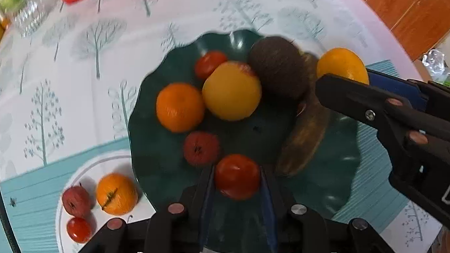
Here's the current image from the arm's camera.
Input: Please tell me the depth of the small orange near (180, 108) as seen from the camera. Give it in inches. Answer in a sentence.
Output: The depth is 6.8 in.
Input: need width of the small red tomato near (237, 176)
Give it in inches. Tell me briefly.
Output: Looks like 1.0 in.
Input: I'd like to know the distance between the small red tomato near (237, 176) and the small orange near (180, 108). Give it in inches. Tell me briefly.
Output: Somewhere around 3.6 in.
